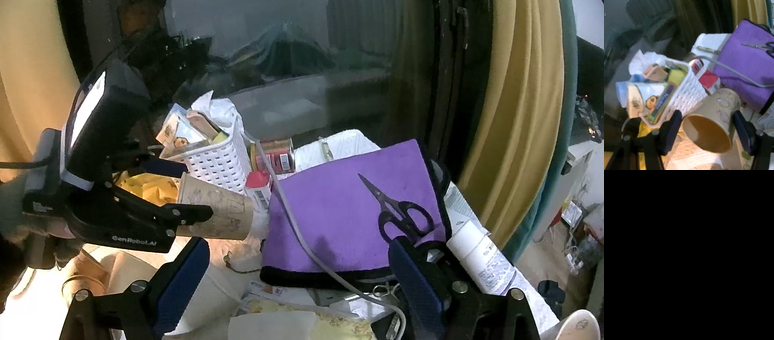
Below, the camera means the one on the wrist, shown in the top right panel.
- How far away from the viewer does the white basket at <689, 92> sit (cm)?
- About 15.1 cm.
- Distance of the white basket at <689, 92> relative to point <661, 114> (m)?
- About 0.050 m.
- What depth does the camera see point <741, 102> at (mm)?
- About 190 mm.
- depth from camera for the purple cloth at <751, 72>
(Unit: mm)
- About 182 mm.
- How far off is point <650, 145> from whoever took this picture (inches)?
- About 2.6 in.
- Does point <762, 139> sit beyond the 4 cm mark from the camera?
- Yes.
